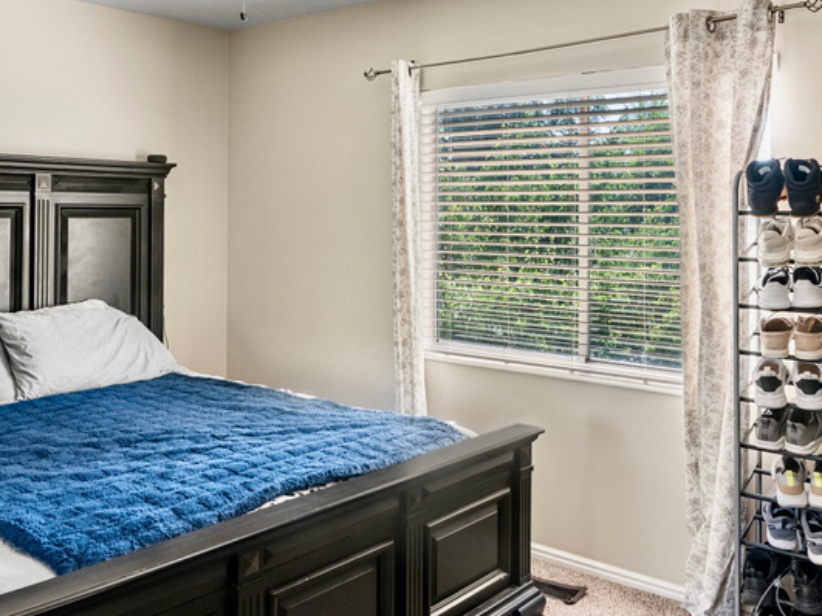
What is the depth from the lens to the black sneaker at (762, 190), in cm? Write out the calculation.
Edges: (764, 159), (764, 216)
True span parallel to the image plane ≈ 17.8 cm
Span in the image = 216 − 159 = 57 px
Focal length ≈ 890 px
Distance from the camera = focal length × true span ÷ span in the image = 890 × 17.8 ÷ 57 = 277.9 cm
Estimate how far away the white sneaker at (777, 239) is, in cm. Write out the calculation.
Edges: (774, 216), (774, 266)
True span parallel to the image plane ≈ 15.6 cm
Span in the image = 266 − 216 = 50 px
Distance from the camera = focal length × true span ÷ span in the image = 890 × 15.6 ÷ 50 = 277.7 cm
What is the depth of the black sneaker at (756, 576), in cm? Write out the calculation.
Edges: (758, 548), (756, 603)
True span parallel to the image plane ≈ 18.0 cm
Span in the image = √((758 − 756)² + (603 − 548)²) = 55 px
Distance from the camera = focal length × true span ÷ span in the image = 890 × 18.0 ÷ 55 = 291.3 cm
